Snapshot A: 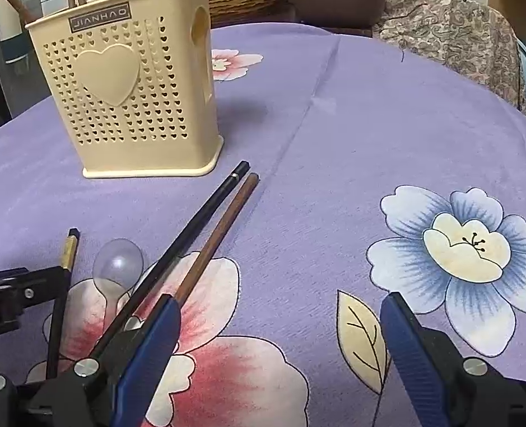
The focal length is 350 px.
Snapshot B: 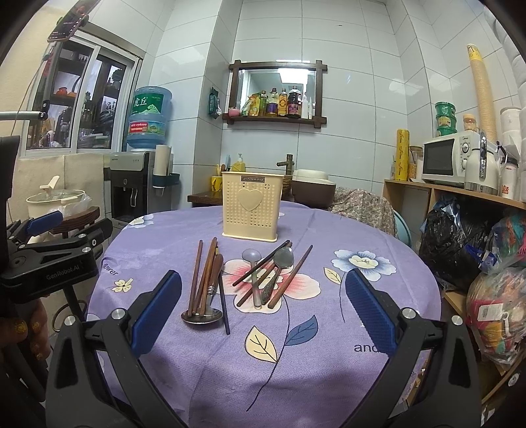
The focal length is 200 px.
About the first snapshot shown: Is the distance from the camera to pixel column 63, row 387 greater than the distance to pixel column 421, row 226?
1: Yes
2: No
2
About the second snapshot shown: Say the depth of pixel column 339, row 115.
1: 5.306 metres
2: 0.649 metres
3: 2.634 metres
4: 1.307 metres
4
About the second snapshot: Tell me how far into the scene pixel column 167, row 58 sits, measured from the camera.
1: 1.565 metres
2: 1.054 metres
2
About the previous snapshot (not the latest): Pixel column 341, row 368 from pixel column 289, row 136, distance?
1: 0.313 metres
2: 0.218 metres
2
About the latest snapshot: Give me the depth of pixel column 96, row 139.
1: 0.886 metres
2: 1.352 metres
1
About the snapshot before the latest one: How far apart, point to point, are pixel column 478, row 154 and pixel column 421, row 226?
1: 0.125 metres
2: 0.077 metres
1
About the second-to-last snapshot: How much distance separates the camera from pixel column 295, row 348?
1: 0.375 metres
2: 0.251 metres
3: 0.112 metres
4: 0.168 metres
4
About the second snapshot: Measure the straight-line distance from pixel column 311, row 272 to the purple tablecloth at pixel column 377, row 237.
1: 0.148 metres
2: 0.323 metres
2
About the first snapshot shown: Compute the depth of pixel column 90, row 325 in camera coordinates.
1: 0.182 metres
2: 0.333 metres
1
